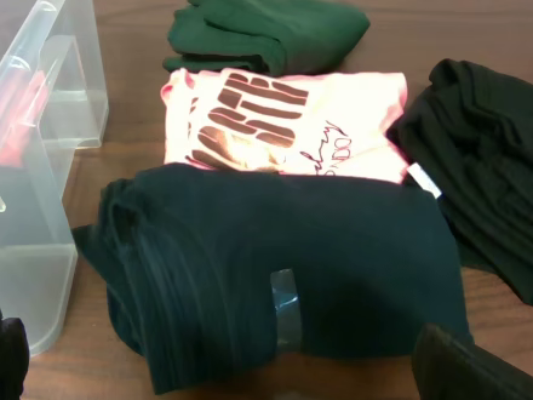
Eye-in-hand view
gripper-frame vertical shift to the dark teal garment at 259,33	Up by 0.07m.
fingertips to the dark teal garment at 259,33 along approach axis	0.27m.
lateral correction for the dark teal garment at 259,33	Right.
